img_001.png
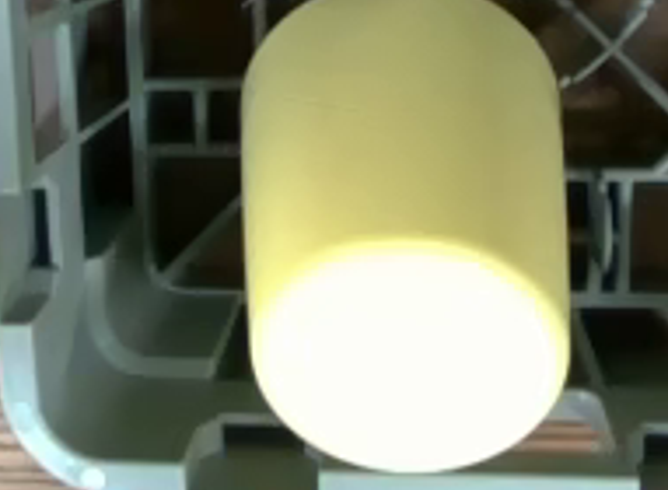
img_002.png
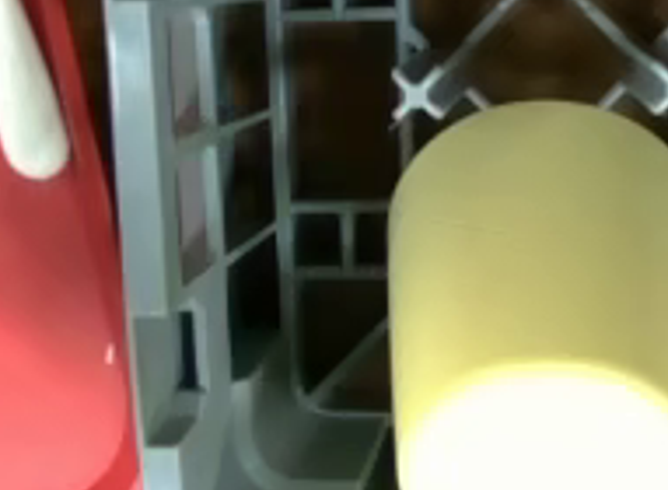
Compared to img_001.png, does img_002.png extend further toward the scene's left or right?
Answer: left
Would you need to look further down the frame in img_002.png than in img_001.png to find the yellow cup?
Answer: yes
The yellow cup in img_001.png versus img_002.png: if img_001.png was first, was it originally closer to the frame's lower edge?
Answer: no
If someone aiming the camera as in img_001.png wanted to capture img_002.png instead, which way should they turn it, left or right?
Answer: left
